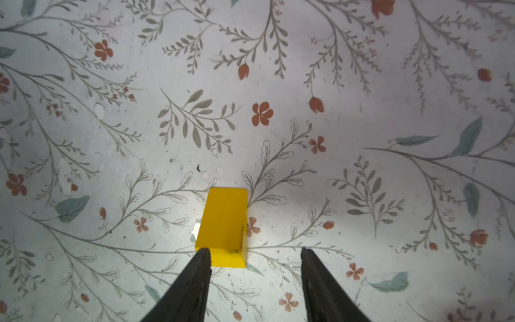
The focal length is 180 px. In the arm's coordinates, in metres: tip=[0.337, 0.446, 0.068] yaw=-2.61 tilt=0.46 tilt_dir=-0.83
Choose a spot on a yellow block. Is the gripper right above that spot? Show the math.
Yellow block: pixel (222, 233)
Where the gripper would land: (259, 226)
Offset right in the image ≈ -0.023 m
Offset up in the image ≈ 0.005 m (measured in the arm's xy plane; from this camera angle, the point appears below the landing spot)
Image right, in the arm's axes = (cos(yaw), sin(yaw)) = (cos(-2.61), sin(-2.61)) = (-0.862, -0.507)
Image up, in the arm's axes = (-sin(yaw), cos(yaw)) = (0.507, -0.862)
Move = offset right × image right + offset up × image up = -0.023 × (-0.862, -0.507) + 0.005 × (0.507, -0.862) = (0.022, 0.007) m
Target = tip + move = (0.337, 0.446) + (0.022, 0.007) = (0.359, 0.453) m
Length of the move = √(0.022² + 0.007²) = 0.023 m
Lined up (within 0.02 m)? 0.023 ≥ 0.02, so no
